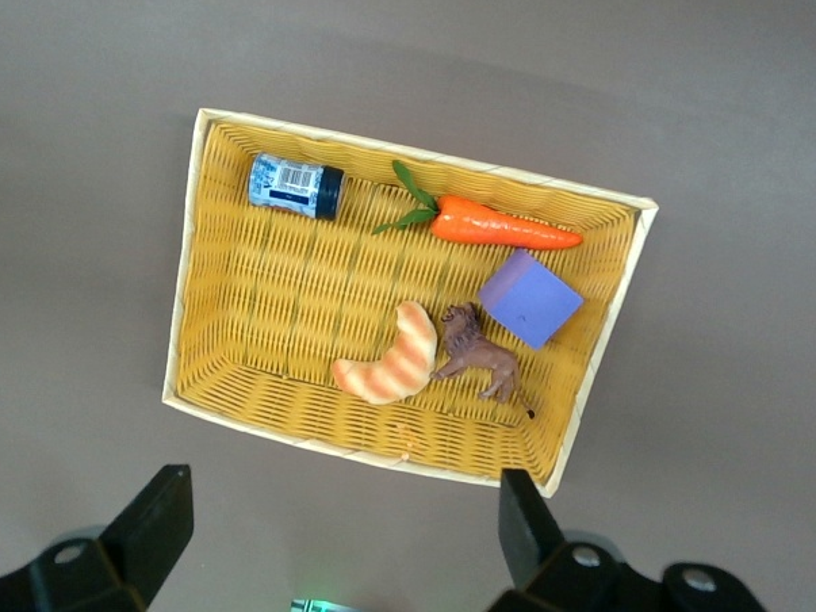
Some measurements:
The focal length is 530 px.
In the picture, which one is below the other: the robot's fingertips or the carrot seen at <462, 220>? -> the robot's fingertips
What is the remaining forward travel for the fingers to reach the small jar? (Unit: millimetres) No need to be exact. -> 300
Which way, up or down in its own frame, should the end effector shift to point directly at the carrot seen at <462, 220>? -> up
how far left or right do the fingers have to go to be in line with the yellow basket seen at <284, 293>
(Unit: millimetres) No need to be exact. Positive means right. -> -88
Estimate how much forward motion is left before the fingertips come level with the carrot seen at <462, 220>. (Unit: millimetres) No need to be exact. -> 311
